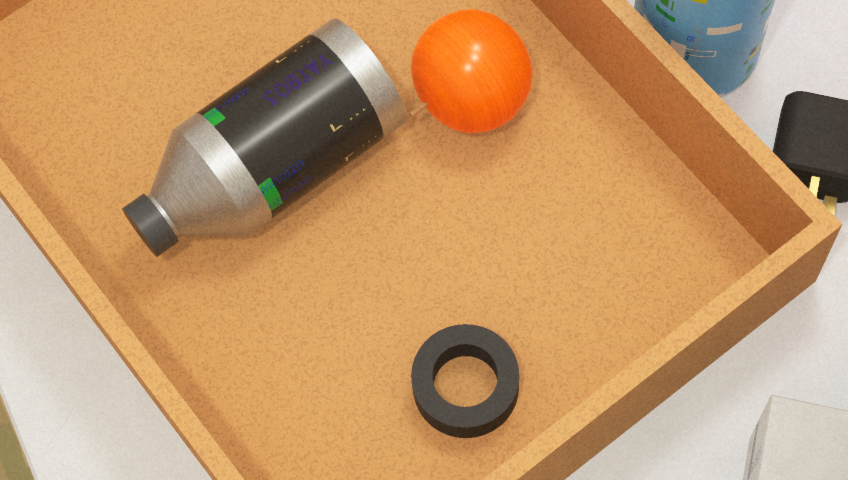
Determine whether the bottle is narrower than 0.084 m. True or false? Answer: True
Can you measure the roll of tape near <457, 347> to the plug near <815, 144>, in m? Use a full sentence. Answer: The estimated distance from the plug near <815, 144> to the roll of tape near <457, 347> is 0.207 m.
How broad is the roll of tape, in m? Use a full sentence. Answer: The true width of the roll of tape is 0.052 m.
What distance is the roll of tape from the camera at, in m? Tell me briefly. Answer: The depth of the roll of tape is 0.850 m.
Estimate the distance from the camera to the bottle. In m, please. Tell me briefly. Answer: The bottle appears at a camera distance of 0.844 m.
